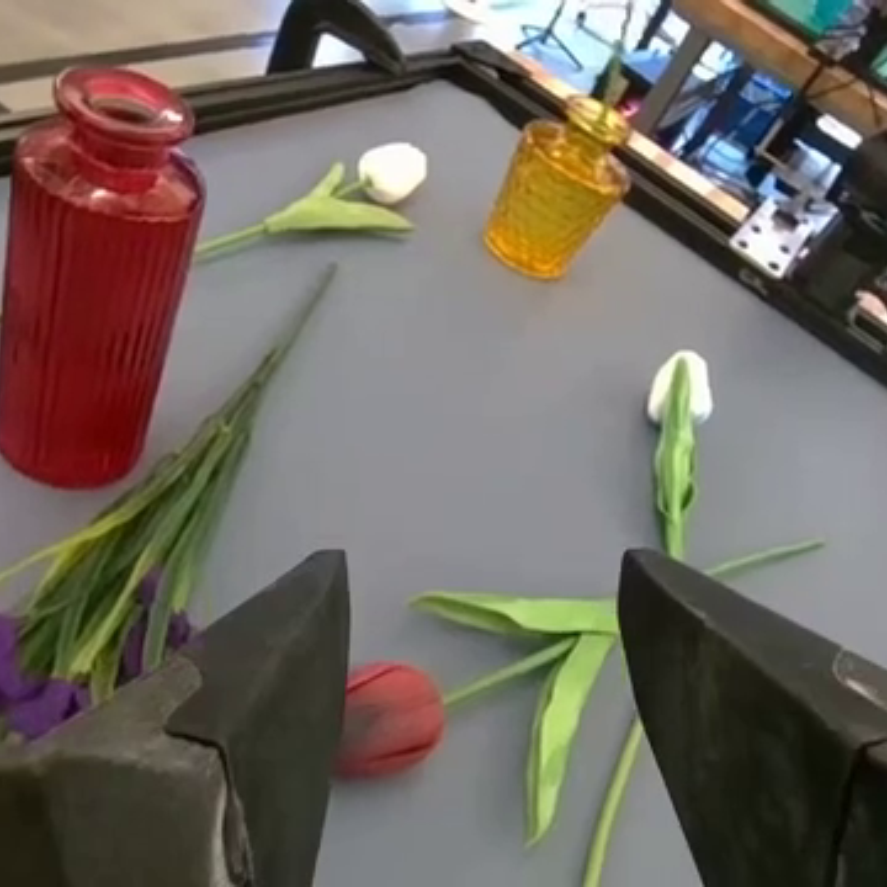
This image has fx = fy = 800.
- If this photo were rotated 180 degrees, which would then sit nearer the bottom edge, the red bud or the yellow vase?
- The yellow vase.
- In a horizontally flipped copy of this photo, which side of the red bud would the yellow vase be on: right or left?
- Left.
- If the gripper moved right, as seen from its wrist camera, would that carry it toward the yellow vase?
- Yes.
